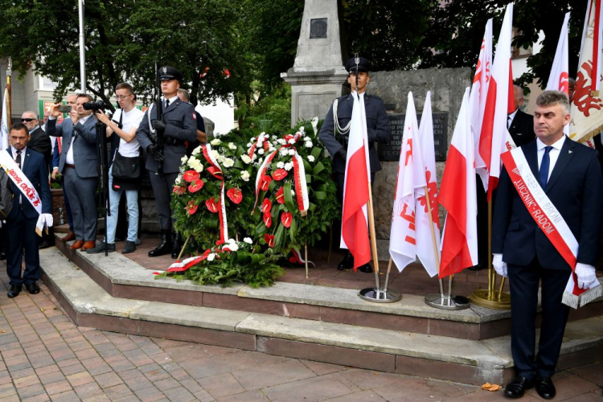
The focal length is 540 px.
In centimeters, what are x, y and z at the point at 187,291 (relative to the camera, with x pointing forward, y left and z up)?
(509, 107, -85)

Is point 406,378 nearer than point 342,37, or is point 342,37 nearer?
point 406,378

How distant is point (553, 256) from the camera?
361 cm

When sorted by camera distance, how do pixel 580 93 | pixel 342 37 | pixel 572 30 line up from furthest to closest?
pixel 572 30 > pixel 342 37 > pixel 580 93

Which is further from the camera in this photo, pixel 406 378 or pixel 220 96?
pixel 220 96

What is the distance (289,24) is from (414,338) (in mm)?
11596

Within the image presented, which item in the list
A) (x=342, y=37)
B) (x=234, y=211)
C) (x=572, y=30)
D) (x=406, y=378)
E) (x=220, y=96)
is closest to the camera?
(x=406, y=378)

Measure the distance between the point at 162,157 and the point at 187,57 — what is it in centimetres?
1280

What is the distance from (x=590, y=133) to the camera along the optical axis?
4.68 meters

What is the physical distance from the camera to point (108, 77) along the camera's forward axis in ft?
62.2

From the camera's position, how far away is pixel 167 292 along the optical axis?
16.9 ft

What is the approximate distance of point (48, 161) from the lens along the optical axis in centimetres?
779

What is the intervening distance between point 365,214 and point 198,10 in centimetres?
1455

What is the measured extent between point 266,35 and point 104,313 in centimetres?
1258

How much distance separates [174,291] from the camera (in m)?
5.14

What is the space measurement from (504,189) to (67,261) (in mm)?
5655

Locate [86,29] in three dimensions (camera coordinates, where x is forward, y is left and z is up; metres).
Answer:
(17.45, 6.92, 5.52)

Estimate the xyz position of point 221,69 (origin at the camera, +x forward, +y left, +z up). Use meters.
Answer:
(19.61, 2.89, 4.75)

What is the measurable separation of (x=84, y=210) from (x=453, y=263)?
176 inches

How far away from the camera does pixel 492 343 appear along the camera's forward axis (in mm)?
4172

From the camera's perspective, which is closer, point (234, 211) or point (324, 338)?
point (324, 338)

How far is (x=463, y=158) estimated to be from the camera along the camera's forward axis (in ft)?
14.1

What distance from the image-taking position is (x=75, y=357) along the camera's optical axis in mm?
4461
